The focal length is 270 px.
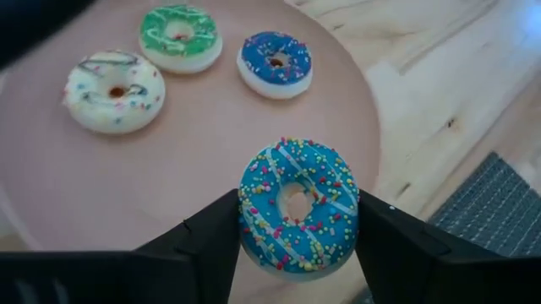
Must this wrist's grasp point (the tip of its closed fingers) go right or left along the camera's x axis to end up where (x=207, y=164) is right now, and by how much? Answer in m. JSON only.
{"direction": "left", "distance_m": 0.046}

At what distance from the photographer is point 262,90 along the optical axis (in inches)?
6.54

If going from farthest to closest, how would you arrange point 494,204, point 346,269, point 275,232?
1. point 494,204
2. point 346,269
3. point 275,232

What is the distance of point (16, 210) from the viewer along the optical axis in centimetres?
10.8

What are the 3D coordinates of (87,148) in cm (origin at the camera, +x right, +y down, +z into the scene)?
(-9.4, -0.4, 13.8)

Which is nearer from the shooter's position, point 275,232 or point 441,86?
point 275,232

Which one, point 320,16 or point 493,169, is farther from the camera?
point 320,16

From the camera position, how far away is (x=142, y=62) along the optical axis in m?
0.150

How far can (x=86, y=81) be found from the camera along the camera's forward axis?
0.452 ft

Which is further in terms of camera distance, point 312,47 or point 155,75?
point 312,47

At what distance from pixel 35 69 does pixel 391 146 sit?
0.690ft

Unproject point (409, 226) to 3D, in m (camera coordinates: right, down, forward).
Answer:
(0.036, 0.019, 0.072)

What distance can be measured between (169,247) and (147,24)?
0.484 ft

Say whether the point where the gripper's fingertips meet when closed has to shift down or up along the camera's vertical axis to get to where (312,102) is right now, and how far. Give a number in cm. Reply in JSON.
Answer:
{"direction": "up", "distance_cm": 5.3}

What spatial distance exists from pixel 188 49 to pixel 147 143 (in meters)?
0.060

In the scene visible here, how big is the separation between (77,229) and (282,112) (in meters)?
0.122

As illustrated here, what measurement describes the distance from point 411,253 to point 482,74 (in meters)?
0.251

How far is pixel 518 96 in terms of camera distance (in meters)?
0.238

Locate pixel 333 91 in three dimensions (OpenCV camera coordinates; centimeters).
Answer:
(4.0, -4.1, 17.9)

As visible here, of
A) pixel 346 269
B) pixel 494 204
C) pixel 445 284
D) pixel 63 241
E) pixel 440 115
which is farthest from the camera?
pixel 440 115

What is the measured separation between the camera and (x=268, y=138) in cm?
16.4

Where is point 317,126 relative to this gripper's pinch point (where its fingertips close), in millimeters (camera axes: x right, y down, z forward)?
(18, -37, 64)

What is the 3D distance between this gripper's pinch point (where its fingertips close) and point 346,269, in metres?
0.065

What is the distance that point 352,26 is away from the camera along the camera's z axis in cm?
23.1

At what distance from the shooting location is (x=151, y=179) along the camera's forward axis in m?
0.140

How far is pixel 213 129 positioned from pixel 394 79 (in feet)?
0.488

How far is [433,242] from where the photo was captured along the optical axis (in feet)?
0.209
